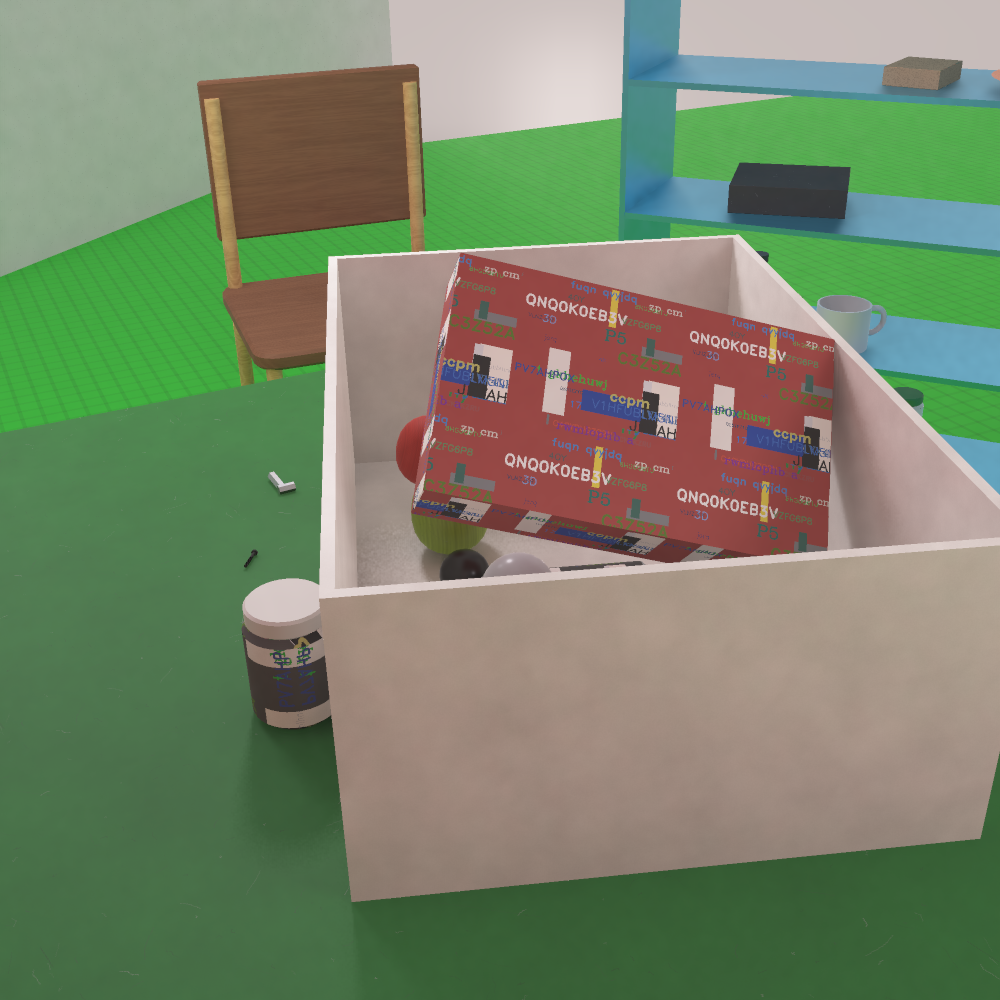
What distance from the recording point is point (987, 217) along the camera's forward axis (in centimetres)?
203.0

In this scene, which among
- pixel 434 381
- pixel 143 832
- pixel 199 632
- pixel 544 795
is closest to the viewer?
pixel 544 795

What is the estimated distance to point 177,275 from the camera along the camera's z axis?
3983mm

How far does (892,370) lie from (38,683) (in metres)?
1.516

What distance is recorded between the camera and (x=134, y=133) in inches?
175.19

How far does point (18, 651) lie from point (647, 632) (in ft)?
1.851

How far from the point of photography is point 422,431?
1.028 m

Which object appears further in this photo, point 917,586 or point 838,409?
point 838,409

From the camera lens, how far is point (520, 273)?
905mm

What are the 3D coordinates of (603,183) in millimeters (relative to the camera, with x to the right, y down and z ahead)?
(414, -1264, 4910)

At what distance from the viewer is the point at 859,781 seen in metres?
0.750

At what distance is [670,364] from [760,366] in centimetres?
7.2

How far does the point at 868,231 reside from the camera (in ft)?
6.477

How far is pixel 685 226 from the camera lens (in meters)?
4.357

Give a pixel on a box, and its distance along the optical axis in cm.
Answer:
(624, 421), 88.6 cm

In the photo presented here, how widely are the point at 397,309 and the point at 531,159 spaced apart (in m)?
4.304

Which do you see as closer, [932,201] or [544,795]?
[544,795]

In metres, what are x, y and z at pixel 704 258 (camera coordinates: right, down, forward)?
(0.200, -0.237, 1.204)
